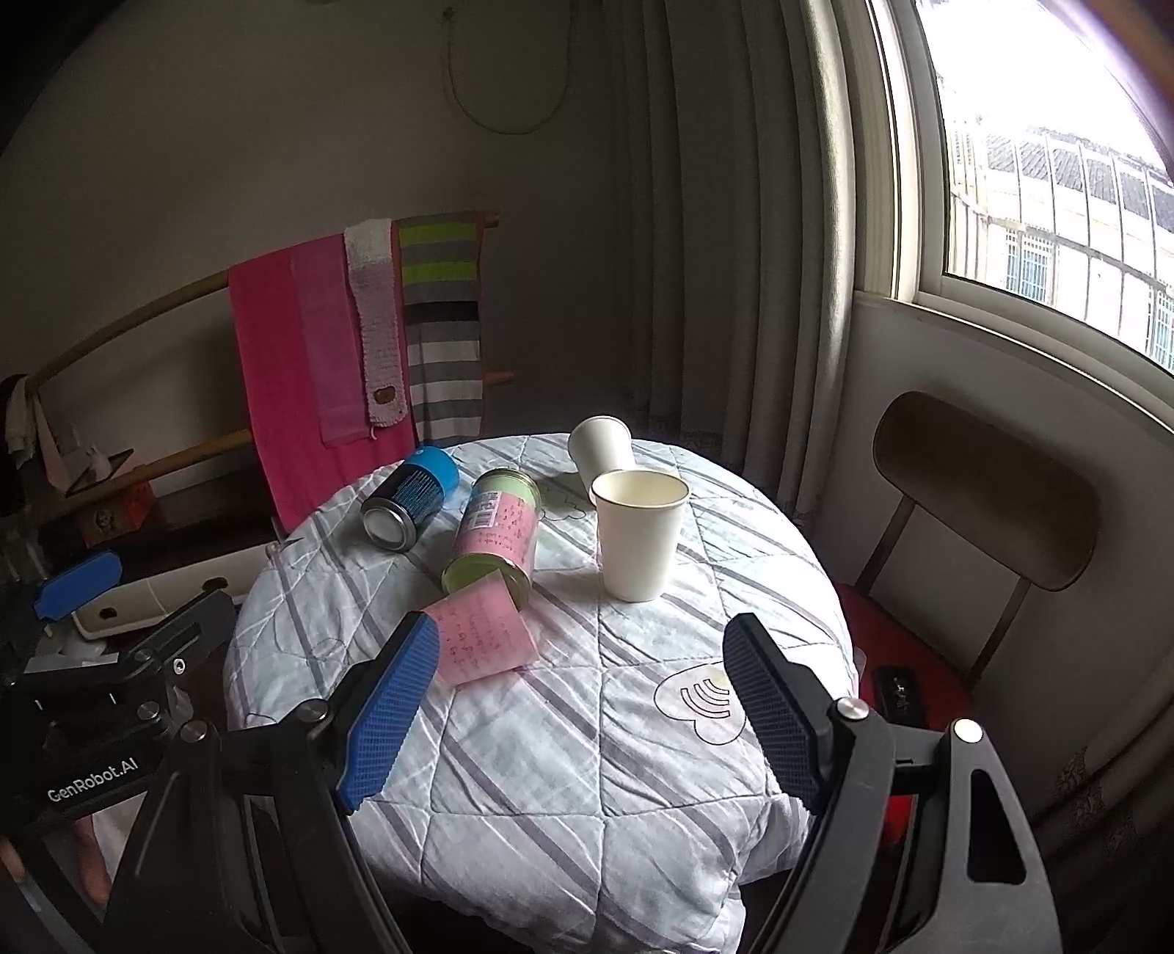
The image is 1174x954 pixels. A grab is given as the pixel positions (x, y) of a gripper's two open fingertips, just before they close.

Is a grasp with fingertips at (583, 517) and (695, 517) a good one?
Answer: Yes

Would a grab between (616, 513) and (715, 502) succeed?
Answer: No

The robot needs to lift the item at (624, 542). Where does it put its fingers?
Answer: [[582, 516], [698, 520]]

